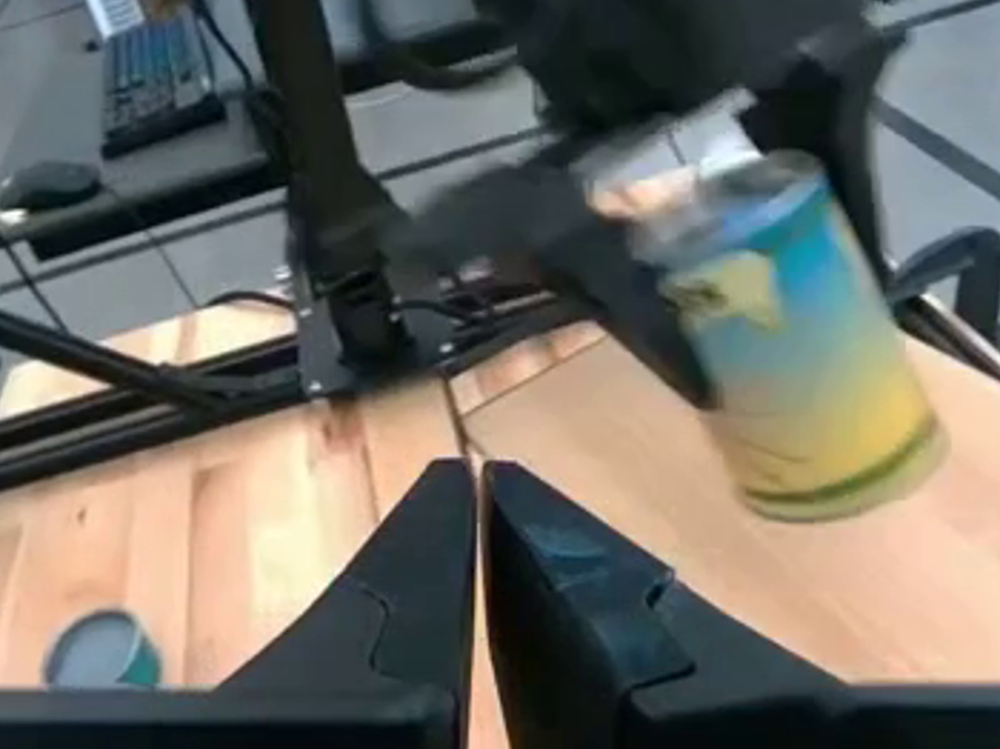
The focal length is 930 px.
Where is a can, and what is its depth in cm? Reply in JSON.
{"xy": [824, 427], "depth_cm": 27.4}
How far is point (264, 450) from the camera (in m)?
0.718
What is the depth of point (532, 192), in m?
0.247
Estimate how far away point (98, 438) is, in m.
0.756
